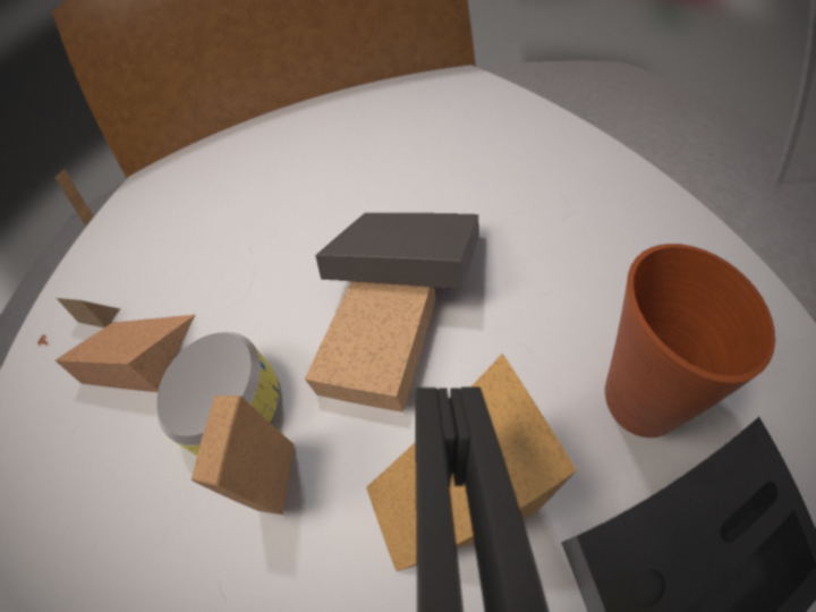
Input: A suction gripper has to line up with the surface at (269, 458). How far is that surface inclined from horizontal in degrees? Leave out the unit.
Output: 90
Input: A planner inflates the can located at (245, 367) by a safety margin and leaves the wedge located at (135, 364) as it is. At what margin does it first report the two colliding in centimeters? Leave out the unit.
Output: 3.6
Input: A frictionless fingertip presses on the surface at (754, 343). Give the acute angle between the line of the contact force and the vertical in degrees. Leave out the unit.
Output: 81
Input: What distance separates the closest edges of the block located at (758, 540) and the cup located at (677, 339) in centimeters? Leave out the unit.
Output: 2.1
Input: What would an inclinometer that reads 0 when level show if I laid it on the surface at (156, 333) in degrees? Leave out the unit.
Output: 27
